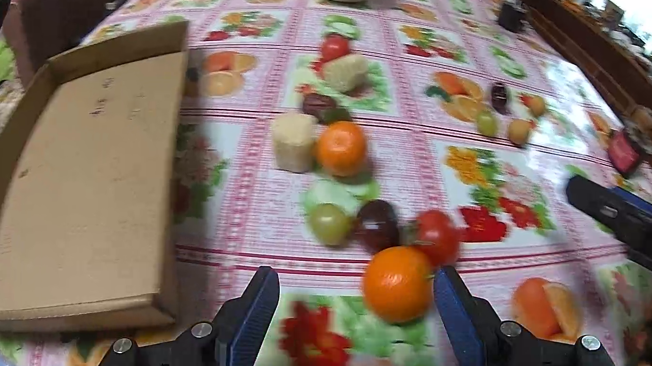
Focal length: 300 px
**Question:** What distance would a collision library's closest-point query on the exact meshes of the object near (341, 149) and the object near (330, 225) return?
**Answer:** 2.7cm

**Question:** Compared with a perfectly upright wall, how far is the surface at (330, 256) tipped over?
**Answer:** 90°

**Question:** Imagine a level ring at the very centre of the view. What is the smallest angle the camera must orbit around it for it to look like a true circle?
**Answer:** 37°

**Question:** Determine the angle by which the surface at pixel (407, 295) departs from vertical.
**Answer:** 55°

